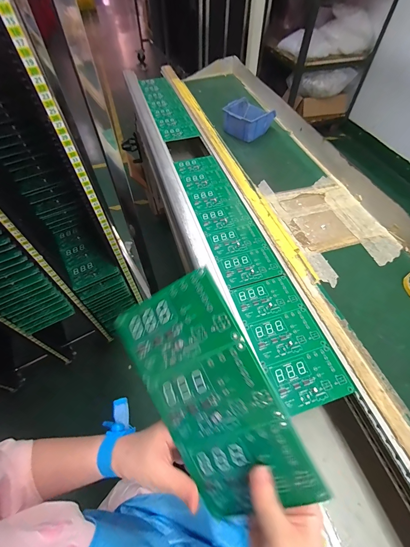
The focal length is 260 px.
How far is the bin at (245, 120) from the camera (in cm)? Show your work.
Edges: (222, 109), (267, 130)
Real size ≈ 15.9 cm
Apparent size = √((267 - 222)² + (130 - 109)²) = 50 px
Distance from the camera = focal length · real size / apparent size = 260 · 15.9 / 50 = 82.7 cm
